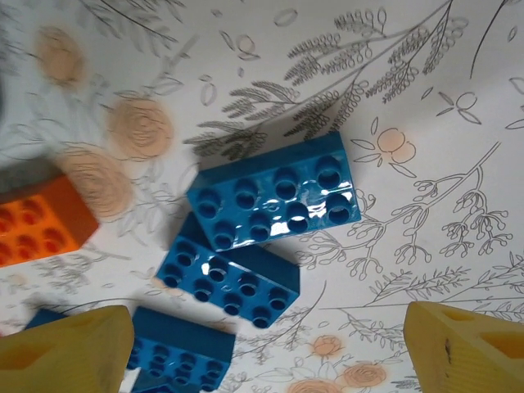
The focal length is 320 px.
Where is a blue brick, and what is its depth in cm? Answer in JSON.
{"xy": [293, 190], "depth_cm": 12.0}
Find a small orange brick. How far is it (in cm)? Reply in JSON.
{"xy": [46, 219], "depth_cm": 13.9}
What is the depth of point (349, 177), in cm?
11.6
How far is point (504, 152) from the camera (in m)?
0.13
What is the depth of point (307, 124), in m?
0.13
